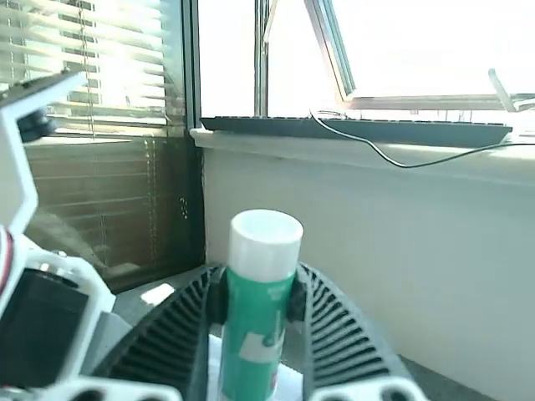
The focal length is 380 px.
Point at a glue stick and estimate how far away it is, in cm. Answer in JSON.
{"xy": [259, 307], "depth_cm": 11.1}
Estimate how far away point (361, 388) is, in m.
0.074
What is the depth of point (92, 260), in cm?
66.7
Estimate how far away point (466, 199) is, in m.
0.402
